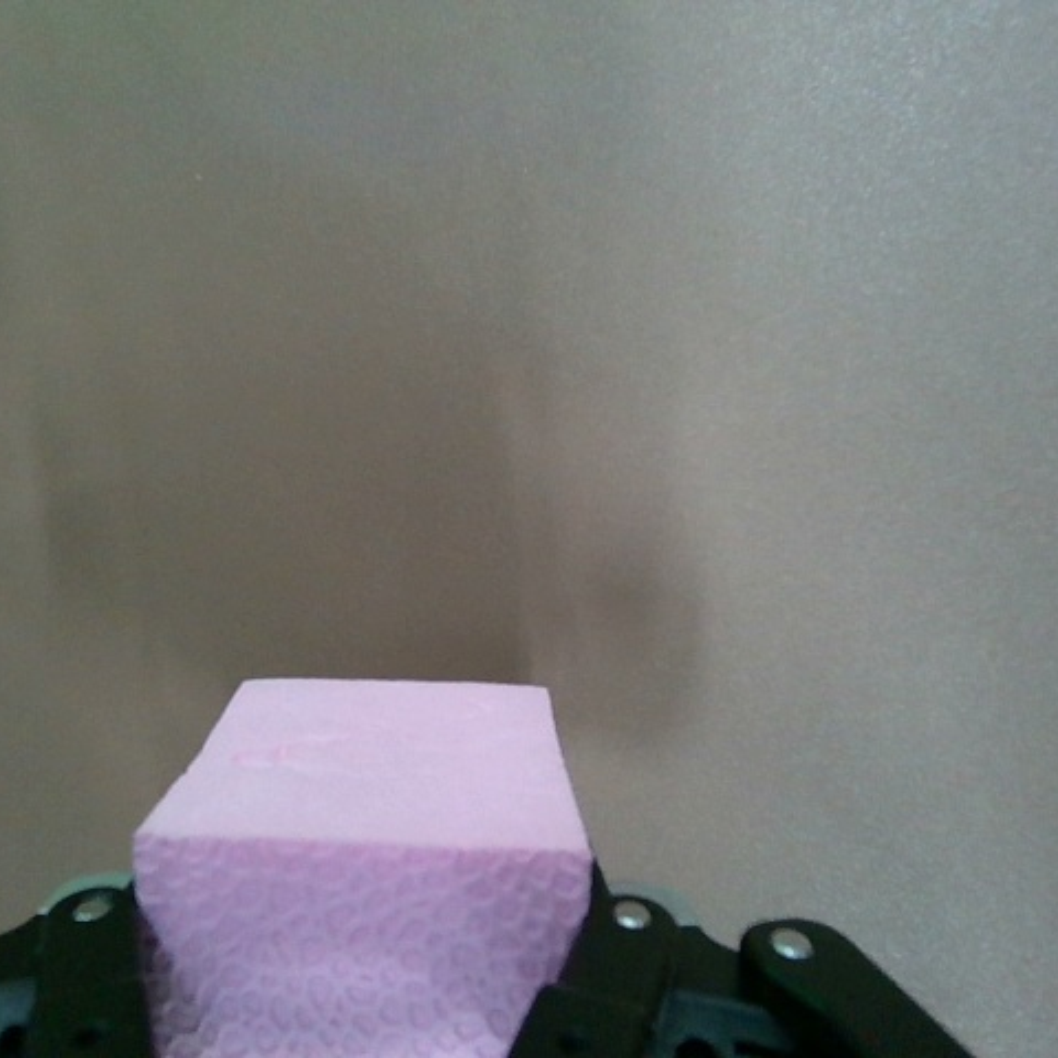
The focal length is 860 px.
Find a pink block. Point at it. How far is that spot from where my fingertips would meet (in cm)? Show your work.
Where the fingertips would meet: pixel (385, 861), depth ~ 16.4 cm
Pink block: pixel (366, 860), depth ~ 10.5 cm
Forward = object depth - fingertip depth = 10.5 - 16.4 = -5.9 cm
Right of the fingertips ~ 0.1 cm
Down from the fingertips ~ -2.3 cm
Distance = sqrt(forward**2 + right**2 + down**2) = sqrt((-5.9)**2 + 0.1**2 + (-2.3)**2) = 6.3 cm
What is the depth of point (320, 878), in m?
0.105
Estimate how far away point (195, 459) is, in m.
0.197
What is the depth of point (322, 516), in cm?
19.0
